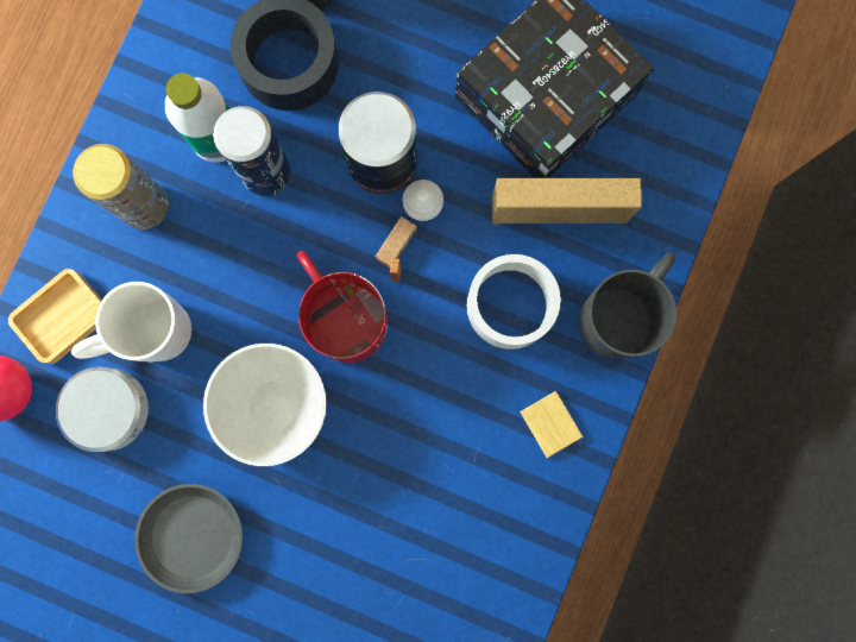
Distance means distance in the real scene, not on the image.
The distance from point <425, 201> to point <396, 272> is 8.3 cm.
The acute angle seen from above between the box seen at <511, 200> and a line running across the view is 0 deg.
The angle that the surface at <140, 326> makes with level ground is 0 deg.
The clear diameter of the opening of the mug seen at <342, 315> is 8.2 cm.
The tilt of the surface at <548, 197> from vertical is 90 deg.
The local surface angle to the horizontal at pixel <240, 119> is 0 deg.
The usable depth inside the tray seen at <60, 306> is 1.2 cm.
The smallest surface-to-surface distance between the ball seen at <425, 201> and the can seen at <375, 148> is 0.7 cm.
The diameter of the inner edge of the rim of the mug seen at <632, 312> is 7.9 cm.
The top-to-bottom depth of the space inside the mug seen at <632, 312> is 7.9 cm.
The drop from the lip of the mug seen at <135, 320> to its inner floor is 8.1 cm.
